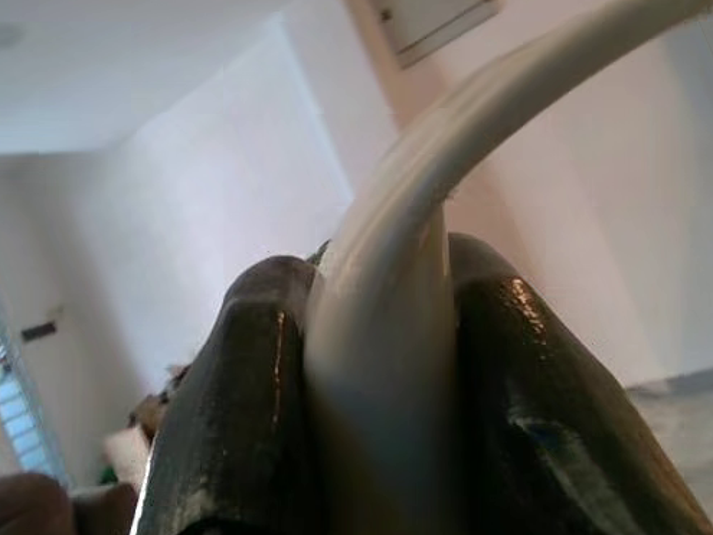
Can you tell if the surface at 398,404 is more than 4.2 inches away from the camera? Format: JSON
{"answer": false}
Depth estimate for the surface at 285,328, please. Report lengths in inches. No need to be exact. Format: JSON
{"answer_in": 3}
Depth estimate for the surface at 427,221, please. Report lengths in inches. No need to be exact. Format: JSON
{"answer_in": 3}
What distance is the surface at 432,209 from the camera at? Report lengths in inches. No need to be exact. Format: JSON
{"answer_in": 3}
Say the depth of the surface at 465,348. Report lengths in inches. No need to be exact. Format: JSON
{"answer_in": 3}
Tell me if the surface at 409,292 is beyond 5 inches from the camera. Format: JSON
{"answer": false}
